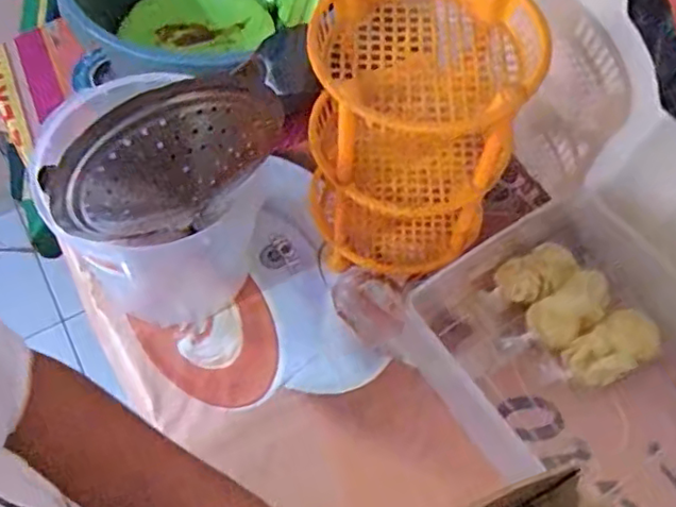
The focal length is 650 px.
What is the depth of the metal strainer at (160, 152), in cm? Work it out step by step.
Endpoints: (51, 218), (282, 103)
Physical size ~ 22.8 cm
Apparent size = sqrt((282 - 51)**2 + (218 - 103)**2) = 258 px
Depth = focal length * physical size / apparent size = 650 * 22.8 / 258 = 57.4 cm
